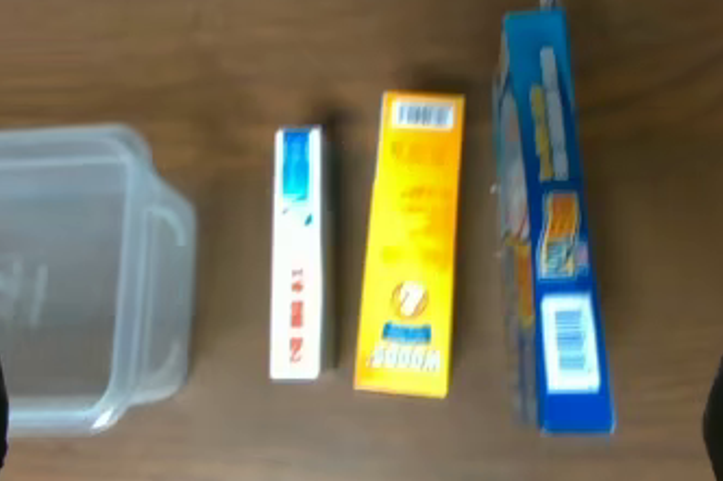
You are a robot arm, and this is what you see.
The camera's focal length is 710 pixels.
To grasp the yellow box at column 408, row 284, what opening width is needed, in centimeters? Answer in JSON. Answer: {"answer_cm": 3.9}
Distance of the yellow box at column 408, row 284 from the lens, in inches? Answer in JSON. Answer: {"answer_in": 12.6}
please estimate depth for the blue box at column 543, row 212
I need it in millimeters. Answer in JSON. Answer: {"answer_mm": 276}
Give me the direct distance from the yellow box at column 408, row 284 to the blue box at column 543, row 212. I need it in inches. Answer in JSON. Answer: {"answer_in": 3.0}
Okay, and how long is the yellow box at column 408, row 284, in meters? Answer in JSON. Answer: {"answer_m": 0.138}
